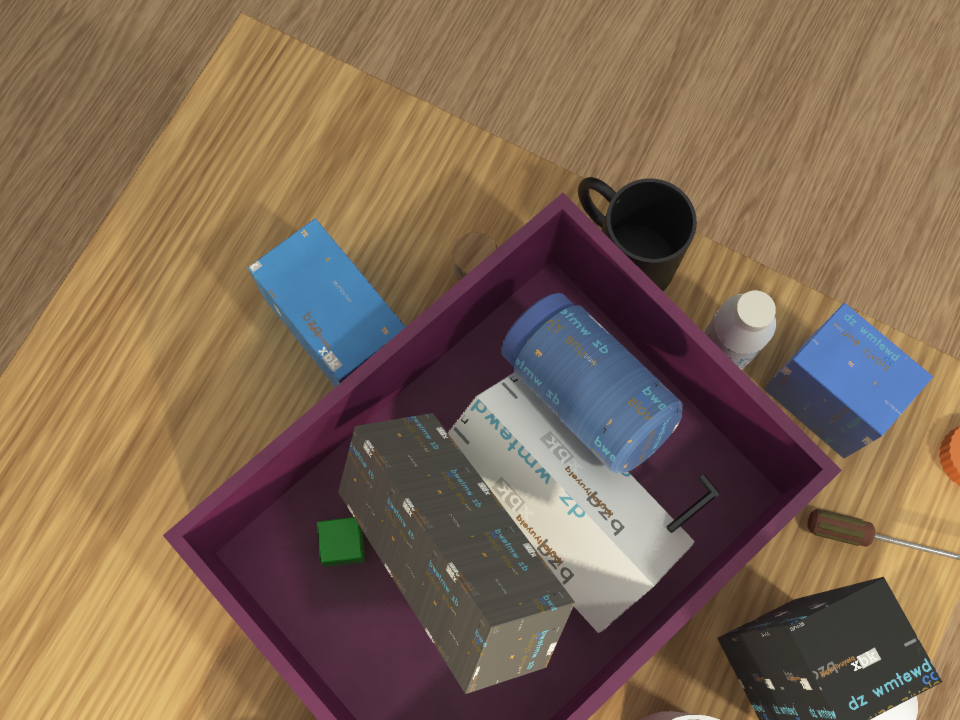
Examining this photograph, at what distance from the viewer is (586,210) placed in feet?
3.32

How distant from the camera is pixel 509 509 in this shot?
909mm

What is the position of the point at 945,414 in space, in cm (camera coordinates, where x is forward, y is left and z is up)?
(99.8, -39.9, -4.7)

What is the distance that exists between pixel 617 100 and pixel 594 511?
1.17 m

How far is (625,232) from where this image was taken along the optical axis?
1.03 meters

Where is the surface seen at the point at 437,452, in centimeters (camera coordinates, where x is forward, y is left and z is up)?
(85.9, 3.1, -6.8)

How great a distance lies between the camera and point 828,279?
5.976 feet

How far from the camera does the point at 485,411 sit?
2.917ft

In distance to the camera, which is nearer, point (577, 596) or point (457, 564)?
point (457, 564)

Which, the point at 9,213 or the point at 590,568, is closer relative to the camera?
the point at 590,568

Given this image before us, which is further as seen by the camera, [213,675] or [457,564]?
[213,675]

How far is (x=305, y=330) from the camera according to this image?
0.93 meters

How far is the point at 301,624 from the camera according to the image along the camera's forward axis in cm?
94.3

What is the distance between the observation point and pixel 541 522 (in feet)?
2.93

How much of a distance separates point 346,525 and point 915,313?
119.3cm

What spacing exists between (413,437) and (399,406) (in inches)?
5.06

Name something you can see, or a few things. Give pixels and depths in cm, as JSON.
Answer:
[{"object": "hex key", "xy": [697, 506], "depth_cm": 90.0}, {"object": "box", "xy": [453, 551], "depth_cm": 78.0}]

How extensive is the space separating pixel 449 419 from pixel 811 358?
30.0 cm
